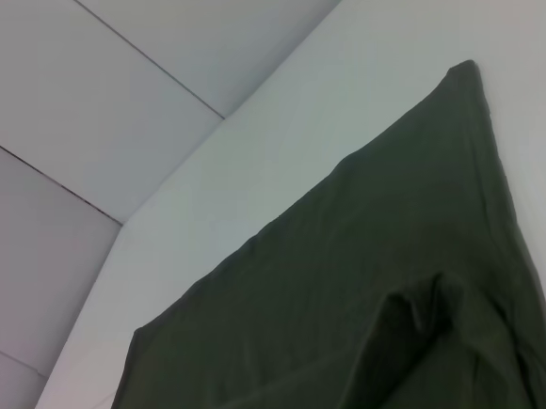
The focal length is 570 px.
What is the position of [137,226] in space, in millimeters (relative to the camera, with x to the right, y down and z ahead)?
(-280, 45, 1189)

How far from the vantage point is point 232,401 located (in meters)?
0.45

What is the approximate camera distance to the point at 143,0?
968 millimetres

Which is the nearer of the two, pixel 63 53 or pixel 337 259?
pixel 337 259

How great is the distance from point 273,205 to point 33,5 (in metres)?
0.65

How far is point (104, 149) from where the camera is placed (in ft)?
3.92

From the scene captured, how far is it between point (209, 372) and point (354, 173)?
0.22m

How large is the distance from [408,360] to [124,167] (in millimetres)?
1014

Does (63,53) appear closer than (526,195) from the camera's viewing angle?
No

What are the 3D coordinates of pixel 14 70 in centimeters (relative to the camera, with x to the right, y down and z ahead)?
(-48.4, -25.1, 109.2)

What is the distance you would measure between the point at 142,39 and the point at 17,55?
0.24 metres

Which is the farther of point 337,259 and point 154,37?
point 154,37

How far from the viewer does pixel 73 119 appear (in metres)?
1.15

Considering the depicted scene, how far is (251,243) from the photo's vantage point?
614 millimetres

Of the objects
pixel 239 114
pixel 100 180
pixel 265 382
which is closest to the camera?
pixel 265 382

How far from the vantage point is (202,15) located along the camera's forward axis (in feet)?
3.20

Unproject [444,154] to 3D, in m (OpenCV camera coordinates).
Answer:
(0.124, -0.036, 0.411)

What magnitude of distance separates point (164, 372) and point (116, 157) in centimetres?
70.4

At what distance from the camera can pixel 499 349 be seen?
26.4cm

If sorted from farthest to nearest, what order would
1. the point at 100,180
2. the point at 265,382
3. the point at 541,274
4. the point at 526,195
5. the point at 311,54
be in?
the point at 100,180 → the point at 311,54 → the point at 265,382 → the point at 526,195 → the point at 541,274

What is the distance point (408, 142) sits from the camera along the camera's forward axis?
1.528ft

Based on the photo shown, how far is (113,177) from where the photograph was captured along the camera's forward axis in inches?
49.02

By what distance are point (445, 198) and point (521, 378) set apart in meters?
0.15
